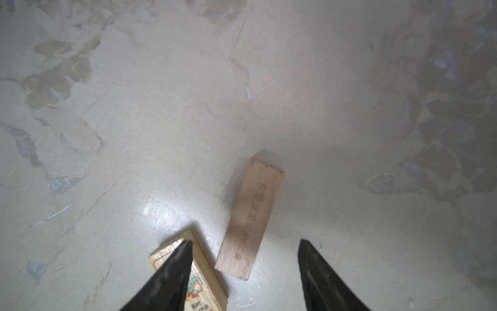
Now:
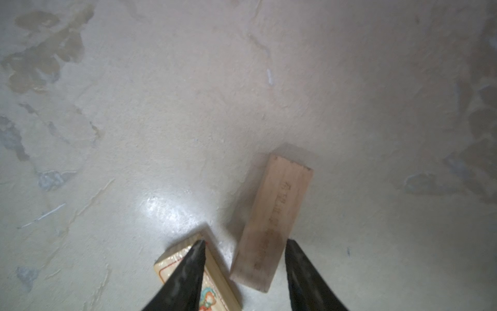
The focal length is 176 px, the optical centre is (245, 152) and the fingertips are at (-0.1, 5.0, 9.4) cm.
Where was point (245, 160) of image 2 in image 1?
[229, 164]
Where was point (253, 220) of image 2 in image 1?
[234, 217]
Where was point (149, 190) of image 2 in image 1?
[145, 192]
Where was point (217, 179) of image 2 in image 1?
[205, 181]
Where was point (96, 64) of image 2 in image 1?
[102, 84]
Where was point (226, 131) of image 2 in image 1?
[212, 140]
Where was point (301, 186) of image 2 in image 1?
[274, 187]
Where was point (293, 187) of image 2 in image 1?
[267, 187]
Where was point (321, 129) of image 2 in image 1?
[293, 138]
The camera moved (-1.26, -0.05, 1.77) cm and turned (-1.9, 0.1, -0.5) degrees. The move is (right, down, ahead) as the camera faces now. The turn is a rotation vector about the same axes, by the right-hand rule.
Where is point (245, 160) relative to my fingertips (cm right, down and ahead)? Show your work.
In image 1: (229, 164)
Lens distortion: small
Corrected for the turn = (229, 164) rotated by (1.9, -0.1, 0.5) degrees = (229, 158)
Shift in x = 229 - 245 = -16 px
Pixels from centre = 229 - 245 = -16 px
Depth = (focal length * move right - pixels from centre * move ahead) / shift = (176 * (-1.26) - (-16) * 1.77) / (-16) = (-221.76 - (-28.32)) / (-16) = -193.44 / (-16) = 12.1 cm
Right of the camera = (x - centre x) * depth / focal length = (245 - 245) * 12.1 / 176 = 0.0 cm
Down from the camera = (y - centre y) * depth / focal length = (160 - 152) * 12.1 / 176 = 0.5 cm
From the fingertips = (right, down, depth) - fingertips = (0.0, 0.5, 12.1) - (-0.1, 5.0, 9.4) = (0.1, -4.5, 2.7) cm
Would closing now pinch that exact spot? no
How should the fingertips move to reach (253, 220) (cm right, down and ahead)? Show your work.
In image 1: (234, 217)
Lens distortion: small
Corrected for the turn = (234, 217) rotated by (1.9, -0.1, 0.5) degrees = (233, 210)
Shift in x = 233 - 253 = -20 px
Pixels from centre = 233 - 245 = -12 px
Depth = (focal length * move right - pixels from centre * move ahead) / shift = (176 * (-1.26) - (-12) * 1.77) / (-20) = (-221.76 - (-21.24)) / (-20) = -200.52 / (-20) = 10.0 cm
Right of the camera ~ 0.5 cm
Down from the camera ~ 3.6 cm
From the fingertips = (right, down, depth) - fingertips = (0.5, 3.6, 10.0) - (-0.1, 5.0, 9.4) = (0.6, -1.4, 0.6) cm
Would closing now pinch that exact spot? maybe
